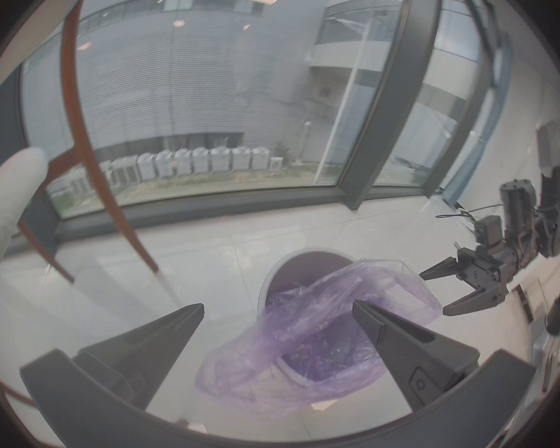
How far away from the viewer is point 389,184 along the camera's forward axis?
1.149 m

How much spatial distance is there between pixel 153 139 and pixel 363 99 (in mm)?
841

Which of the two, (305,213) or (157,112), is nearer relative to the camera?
(157,112)

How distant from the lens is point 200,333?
0.328m

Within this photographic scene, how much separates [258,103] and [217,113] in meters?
0.141

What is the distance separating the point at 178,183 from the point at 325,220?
64.5cm

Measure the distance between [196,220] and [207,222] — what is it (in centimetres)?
4.7

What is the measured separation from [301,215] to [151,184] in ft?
2.064

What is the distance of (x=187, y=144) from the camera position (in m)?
0.464

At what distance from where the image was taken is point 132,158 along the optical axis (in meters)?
0.398

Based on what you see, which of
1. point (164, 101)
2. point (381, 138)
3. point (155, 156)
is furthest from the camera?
point (381, 138)

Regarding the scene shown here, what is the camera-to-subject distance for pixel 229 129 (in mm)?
491

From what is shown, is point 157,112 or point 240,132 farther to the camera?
point 240,132

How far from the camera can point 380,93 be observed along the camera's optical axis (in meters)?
0.525

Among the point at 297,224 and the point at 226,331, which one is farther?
the point at 297,224

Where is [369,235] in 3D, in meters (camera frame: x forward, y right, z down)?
(0.731, 0.435, 0.058)

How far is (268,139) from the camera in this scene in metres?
0.574

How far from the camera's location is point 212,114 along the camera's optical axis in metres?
0.432

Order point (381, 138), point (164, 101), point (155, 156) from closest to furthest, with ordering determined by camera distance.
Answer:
point (164, 101) < point (155, 156) < point (381, 138)

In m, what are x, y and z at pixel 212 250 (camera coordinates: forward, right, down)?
(0.504, -0.222, 0.087)

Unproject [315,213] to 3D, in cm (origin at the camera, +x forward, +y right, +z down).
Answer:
(76.0, 16.8, -5.1)

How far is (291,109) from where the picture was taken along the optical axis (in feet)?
1.700

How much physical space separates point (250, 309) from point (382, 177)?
1.202m
